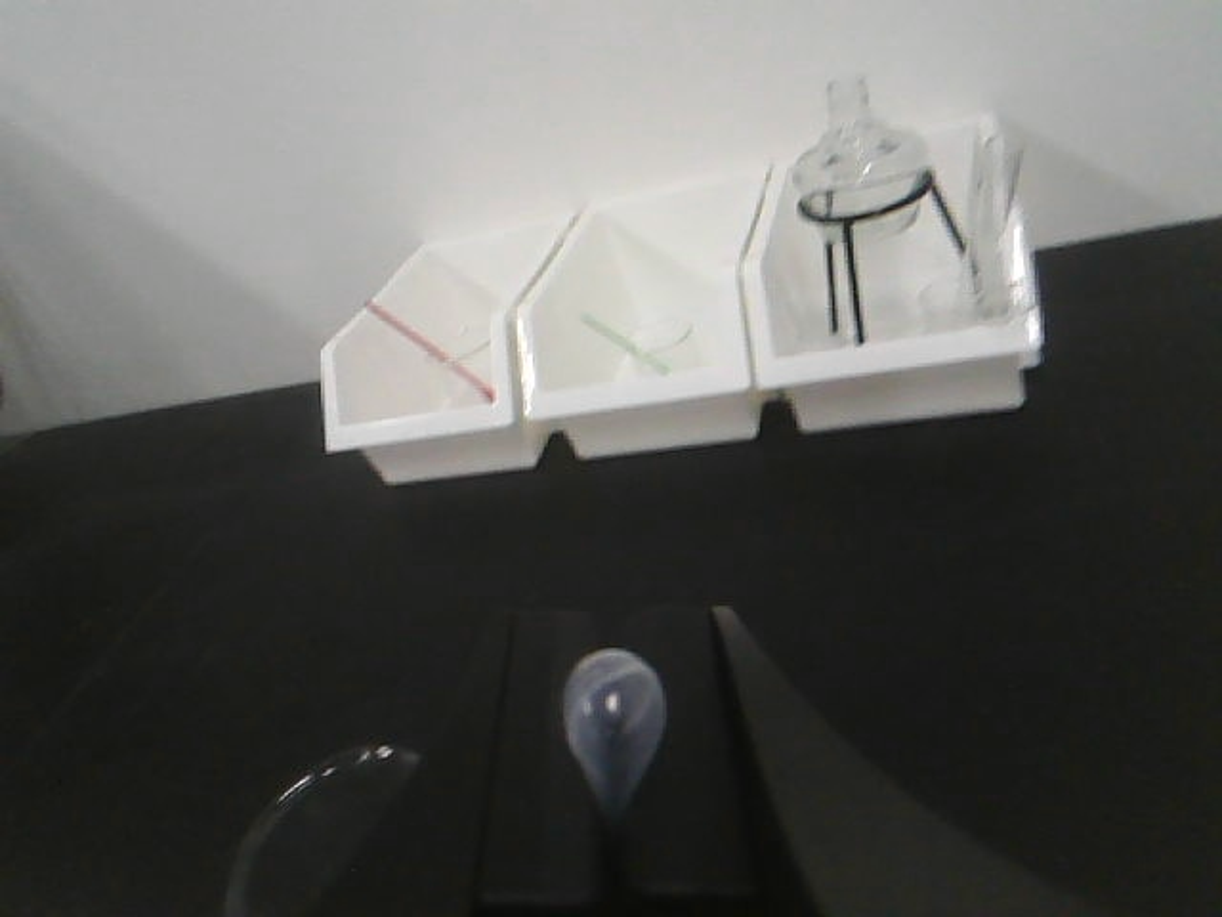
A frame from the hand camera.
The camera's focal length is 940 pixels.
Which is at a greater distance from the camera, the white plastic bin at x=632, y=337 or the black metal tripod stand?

white plastic bin

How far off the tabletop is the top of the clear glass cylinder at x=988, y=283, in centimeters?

11.2

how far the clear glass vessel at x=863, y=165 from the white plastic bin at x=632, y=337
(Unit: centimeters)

25.8

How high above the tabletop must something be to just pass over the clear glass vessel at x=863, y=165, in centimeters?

18.0

